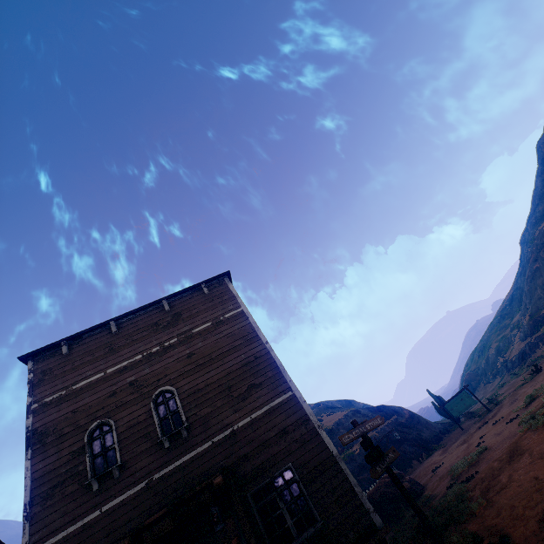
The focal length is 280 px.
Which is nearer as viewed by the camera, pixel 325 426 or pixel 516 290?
pixel 325 426

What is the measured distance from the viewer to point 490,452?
11217 mm

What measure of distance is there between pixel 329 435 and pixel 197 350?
24632 millimetres

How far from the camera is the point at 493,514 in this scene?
6.39 m

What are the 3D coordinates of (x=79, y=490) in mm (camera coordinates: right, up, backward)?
(-5361, -6090, -7841)

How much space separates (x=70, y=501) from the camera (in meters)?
7.66

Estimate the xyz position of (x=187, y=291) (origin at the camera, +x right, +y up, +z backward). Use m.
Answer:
(-3.80, -0.90, -12.59)

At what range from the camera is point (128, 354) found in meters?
10.6

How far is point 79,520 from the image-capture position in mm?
7397

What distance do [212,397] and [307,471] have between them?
12.0ft

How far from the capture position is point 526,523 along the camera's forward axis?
538 cm

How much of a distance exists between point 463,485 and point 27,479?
13.4 metres

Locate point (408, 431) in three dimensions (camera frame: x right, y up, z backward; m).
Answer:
(12.56, -14.80, -25.81)

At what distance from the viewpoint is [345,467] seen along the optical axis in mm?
8003

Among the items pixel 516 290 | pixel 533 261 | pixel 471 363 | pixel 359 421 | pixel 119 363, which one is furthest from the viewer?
pixel 471 363

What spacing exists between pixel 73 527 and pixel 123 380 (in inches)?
151

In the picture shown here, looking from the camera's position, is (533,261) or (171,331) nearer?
(171,331)

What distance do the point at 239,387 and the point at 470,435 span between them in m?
17.5

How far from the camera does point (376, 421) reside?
8889mm

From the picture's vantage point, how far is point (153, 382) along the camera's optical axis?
32.3 ft

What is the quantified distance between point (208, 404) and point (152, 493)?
2.58 meters

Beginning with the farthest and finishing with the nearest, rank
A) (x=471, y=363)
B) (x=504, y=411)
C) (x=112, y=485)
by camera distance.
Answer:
(x=471, y=363), (x=504, y=411), (x=112, y=485)

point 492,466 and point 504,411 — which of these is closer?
point 492,466
